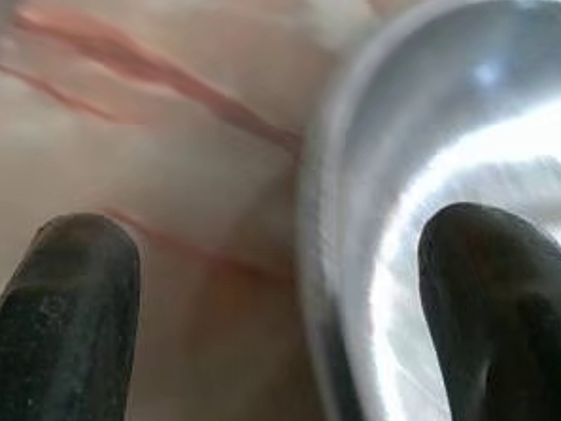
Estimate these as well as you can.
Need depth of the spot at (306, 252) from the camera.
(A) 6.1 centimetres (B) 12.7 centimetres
(B)
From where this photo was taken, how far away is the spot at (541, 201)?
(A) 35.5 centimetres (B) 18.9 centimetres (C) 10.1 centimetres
(B)
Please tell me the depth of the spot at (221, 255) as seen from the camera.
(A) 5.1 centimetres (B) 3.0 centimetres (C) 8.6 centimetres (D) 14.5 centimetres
(D)
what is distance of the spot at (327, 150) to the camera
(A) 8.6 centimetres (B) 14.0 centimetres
(B)
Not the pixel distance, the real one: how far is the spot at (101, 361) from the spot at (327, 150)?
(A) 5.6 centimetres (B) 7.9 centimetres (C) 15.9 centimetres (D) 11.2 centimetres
(B)
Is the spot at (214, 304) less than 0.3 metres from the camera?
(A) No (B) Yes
(B)
